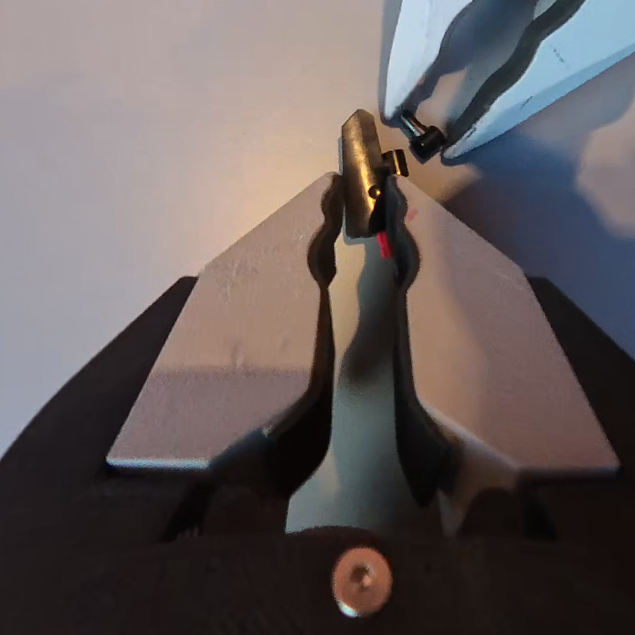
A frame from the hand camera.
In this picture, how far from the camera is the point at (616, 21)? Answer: around 4.3 inches
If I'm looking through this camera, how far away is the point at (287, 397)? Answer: around 3.0 inches
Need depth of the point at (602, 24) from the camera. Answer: around 4.3 inches
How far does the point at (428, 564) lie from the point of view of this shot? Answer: around 2.2 inches
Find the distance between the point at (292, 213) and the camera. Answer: around 4.4 inches
